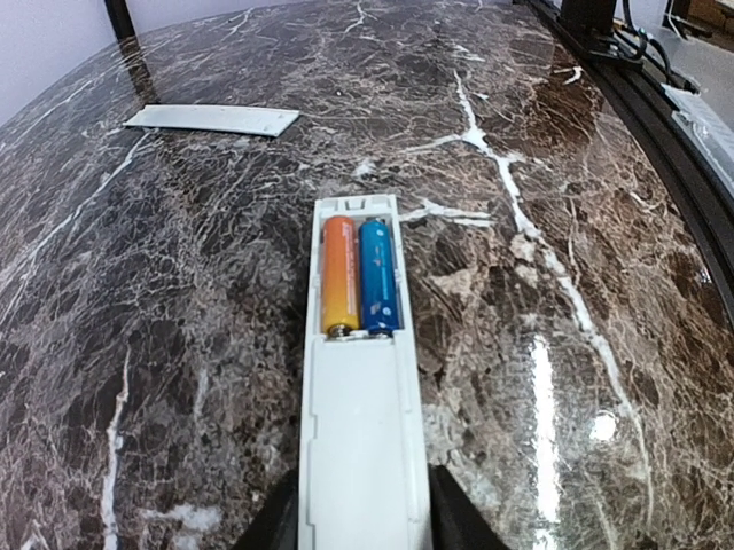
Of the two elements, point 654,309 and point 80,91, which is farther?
point 80,91

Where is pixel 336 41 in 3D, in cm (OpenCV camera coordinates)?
(-2.0, -22.3, 32.8)

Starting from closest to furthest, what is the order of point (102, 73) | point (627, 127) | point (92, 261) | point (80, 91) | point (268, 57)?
point (92, 261), point (627, 127), point (268, 57), point (80, 91), point (102, 73)

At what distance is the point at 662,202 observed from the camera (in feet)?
0.526

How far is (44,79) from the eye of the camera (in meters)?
0.448

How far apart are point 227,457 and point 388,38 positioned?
0.362m

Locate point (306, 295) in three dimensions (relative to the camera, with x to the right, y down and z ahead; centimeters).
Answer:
(-1.8, 0.7, 14.1)

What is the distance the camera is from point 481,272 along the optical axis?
0.465 ft

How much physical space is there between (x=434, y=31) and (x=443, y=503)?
0.401 metres

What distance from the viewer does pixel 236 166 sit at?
0.653ft

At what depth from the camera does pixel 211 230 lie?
0.168m

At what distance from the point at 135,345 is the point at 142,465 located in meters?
0.048

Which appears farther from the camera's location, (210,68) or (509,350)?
(210,68)

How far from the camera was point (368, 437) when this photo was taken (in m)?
0.085

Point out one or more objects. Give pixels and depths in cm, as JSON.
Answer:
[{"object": "flat white back cover", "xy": [212, 119], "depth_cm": 23.5}, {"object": "blue cylindrical battery", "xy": [379, 275], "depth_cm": 11.5}, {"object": "slim white-grey plastic remote control", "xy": [361, 447], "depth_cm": 8.3}, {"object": "orange-red cylindrical battery", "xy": [340, 275], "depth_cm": 11.6}]

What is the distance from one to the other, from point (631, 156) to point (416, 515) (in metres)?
0.224

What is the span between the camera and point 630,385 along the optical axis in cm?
10.6

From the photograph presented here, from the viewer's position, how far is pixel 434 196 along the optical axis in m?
0.171
